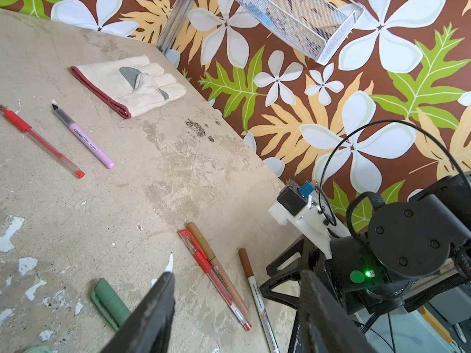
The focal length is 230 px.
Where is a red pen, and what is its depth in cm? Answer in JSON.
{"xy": [191, 243], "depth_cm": 32.4}
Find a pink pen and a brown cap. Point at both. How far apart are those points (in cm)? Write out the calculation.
Pink pen: at (74, 127), depth ≈ 32.9 cm
Brown cap: at (242, 250), depth ≈ 37.7 cm
Offset in the image plane ≈ 30.1 cm
Depth offset = 37.7 − 32.9 = 4.8 cm
Total distance = √(offset in the image plane² + depth offset²) = √(30.1² + 4.8²) = 30.5 cm
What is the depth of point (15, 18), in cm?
41.5
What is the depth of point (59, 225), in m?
0.246
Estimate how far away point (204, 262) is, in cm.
31.8
